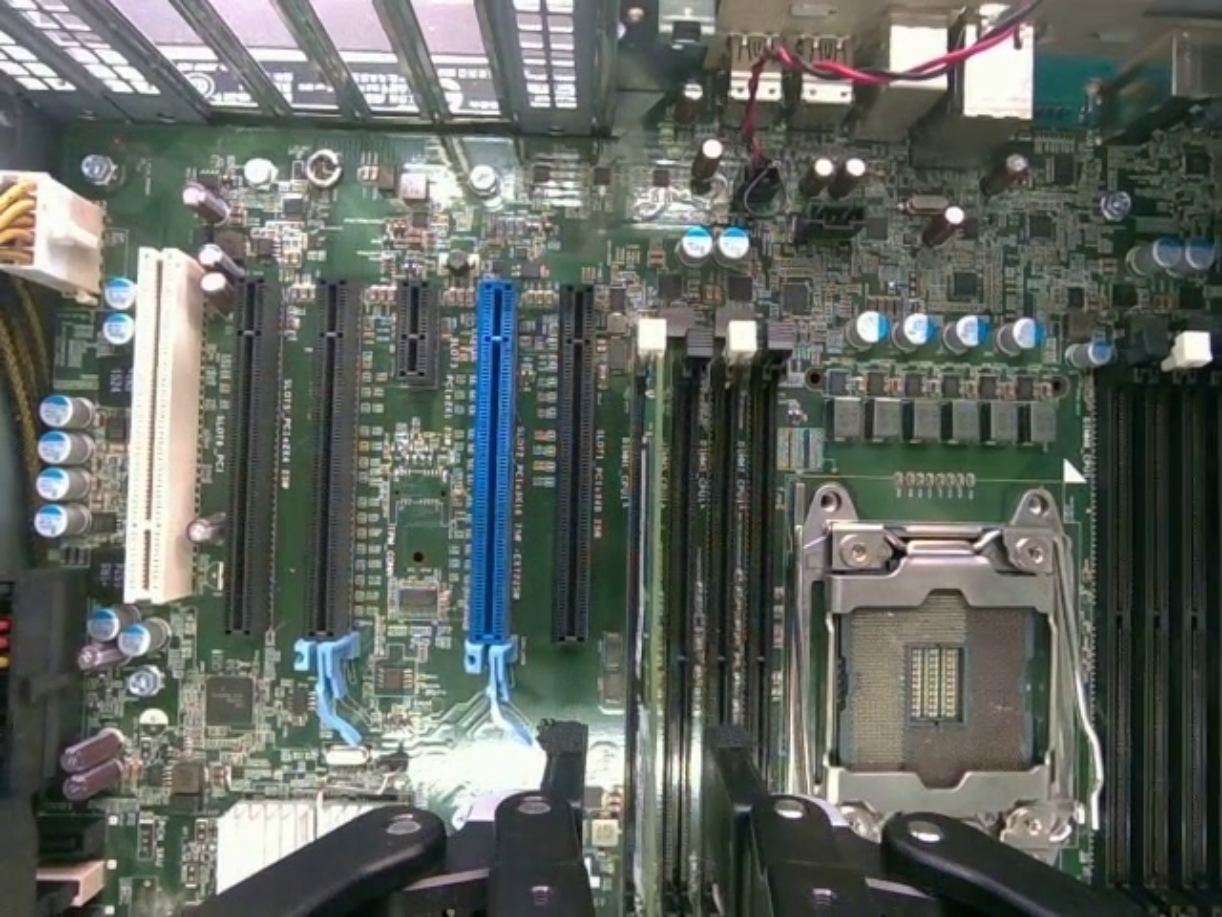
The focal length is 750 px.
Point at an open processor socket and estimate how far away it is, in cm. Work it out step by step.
Position in the image: (936, 669)
Endpoints: (791, 667), (1081, 675)
Span in the image = sqrt((1081 - 791)^2 + (675 - 667)^2) = 290 px
Actual span ≈ 7.6 cm
Distance from the camera = focal length * actual span / span in the image = 750 * 7.6 / 290 = 19.7 cm
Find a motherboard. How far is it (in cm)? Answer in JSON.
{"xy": [419, 554], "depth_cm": 19.6}
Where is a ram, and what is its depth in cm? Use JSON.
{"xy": [655, 574], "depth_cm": 19.5}
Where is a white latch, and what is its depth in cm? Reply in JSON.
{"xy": [653, 339], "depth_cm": 18.0}
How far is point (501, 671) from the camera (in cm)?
18.4
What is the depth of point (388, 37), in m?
0.16
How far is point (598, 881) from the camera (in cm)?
19.5
